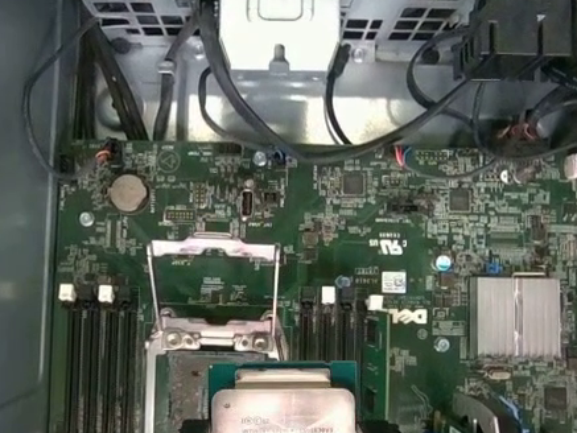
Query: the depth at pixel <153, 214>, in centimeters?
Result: Its depth is about 28.4 cm.
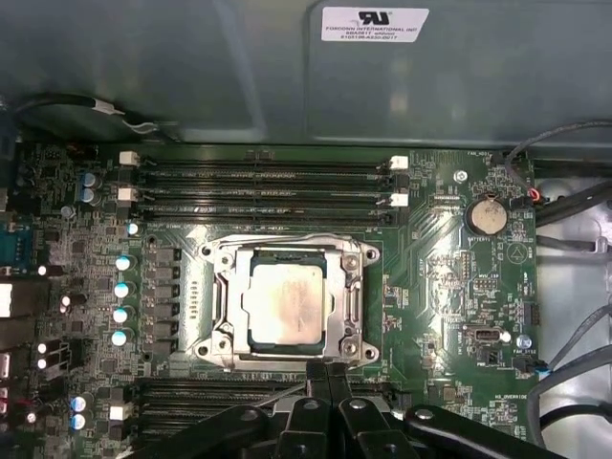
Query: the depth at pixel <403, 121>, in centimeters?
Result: Its depth is about 19.0 cm.
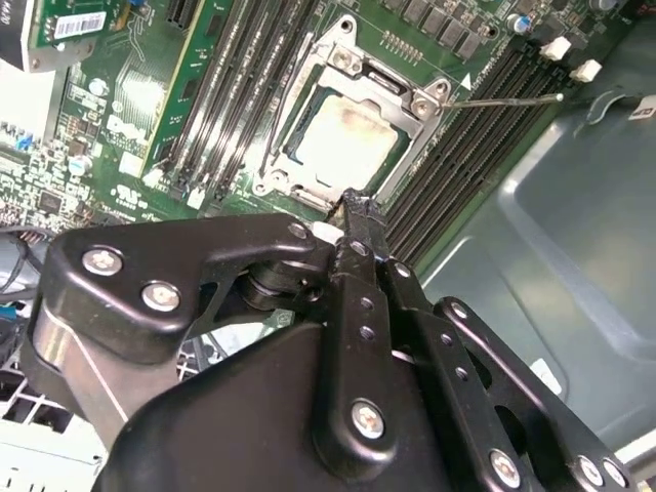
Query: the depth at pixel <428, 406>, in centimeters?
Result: Its depth is about 8.0 cm.
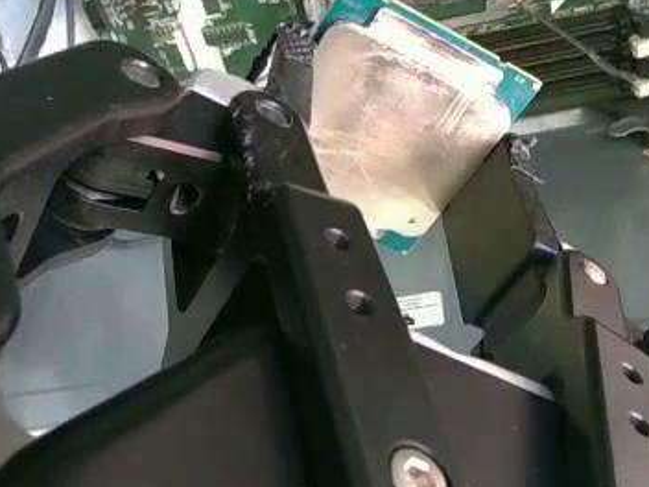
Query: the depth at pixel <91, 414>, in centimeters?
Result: Its depth is about 6.5 cm.
